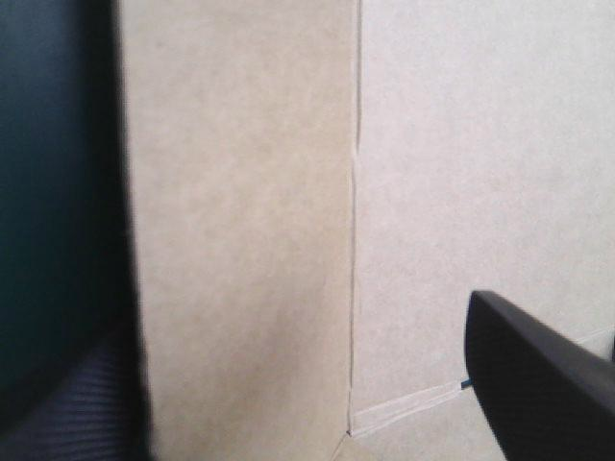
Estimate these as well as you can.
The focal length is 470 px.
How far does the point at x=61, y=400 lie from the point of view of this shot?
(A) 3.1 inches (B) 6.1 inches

(A)

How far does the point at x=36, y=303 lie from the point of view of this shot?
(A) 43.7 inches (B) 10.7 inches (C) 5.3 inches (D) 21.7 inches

(C)

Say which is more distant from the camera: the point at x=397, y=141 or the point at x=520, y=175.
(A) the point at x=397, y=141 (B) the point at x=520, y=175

(B)

